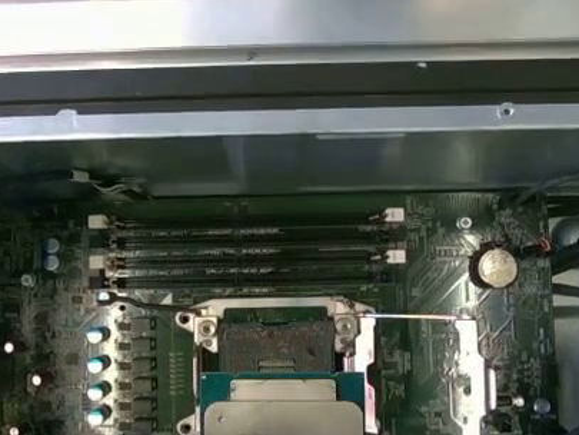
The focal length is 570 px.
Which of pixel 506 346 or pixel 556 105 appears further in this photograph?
pixel 506 346

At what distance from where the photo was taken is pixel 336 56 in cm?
33.2

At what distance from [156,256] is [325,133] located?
163mm

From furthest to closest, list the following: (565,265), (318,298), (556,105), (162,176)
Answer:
(565,265) > (318,298) > (162,176) > (556,105)

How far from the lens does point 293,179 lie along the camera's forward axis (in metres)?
0.267

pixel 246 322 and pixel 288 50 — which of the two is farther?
pixel 288 50

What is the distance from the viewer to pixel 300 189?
0.294 m

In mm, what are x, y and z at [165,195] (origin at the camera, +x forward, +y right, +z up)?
(294, -65, 12)

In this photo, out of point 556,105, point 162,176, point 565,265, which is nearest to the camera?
point 556,105

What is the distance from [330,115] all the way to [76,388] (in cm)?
21.1

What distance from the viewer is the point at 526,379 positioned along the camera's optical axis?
11.60 inches

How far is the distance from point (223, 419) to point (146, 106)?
0.282 ft

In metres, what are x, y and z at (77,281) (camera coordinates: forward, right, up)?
(0.288, -0.110, -0.033)

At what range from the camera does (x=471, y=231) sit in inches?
11.89

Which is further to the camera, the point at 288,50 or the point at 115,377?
the point at 288,50

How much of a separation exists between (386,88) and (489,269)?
0.172 metres

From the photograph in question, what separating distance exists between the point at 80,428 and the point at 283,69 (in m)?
0.221

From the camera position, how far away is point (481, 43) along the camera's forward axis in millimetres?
336

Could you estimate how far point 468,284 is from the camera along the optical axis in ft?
0.979

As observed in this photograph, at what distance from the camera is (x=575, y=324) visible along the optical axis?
12.34 inches

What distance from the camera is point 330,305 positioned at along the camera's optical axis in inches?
11.47

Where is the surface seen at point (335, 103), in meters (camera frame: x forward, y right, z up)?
(0.152, 0.012, 0.030)

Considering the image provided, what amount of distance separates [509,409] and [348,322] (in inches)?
3.76
